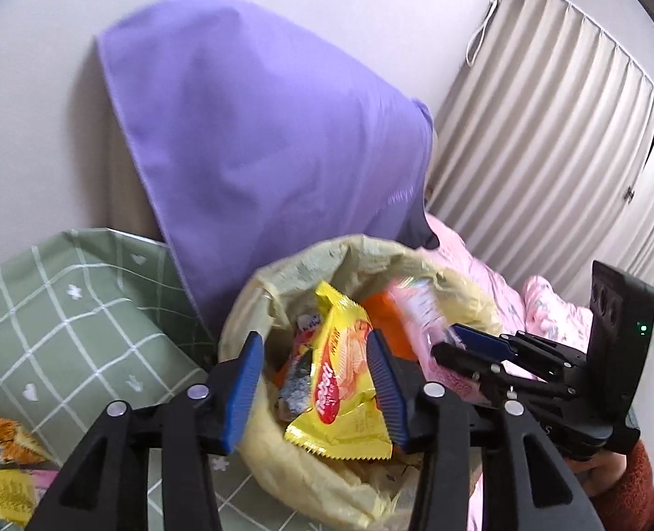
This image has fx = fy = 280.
Question: which is deeper the purple pillow located at (270,139) or point (327,121)
Answer: Farther: point (327,121)

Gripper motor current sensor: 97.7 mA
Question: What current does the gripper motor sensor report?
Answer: The gripper motor current sensor reports 97.7 mA.

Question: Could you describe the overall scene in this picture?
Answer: Two grippers are working around a round container lined with a pale yellow bag, with several colorful snack packets inside it. A purple cloth item stands behind it, and a green and white checked fabric with more packets on it lies to the left. Pink fabric and a pleated curtain are visible on the right.

Question: Give the depth of the yellow trash bag located at (458,281) relative to the camera. [inches] Roughly is fine.
Answer: 9 inches from the camera.

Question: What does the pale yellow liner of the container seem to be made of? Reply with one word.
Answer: Plastic

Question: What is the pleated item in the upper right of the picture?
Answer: It is a light-colored curtain.

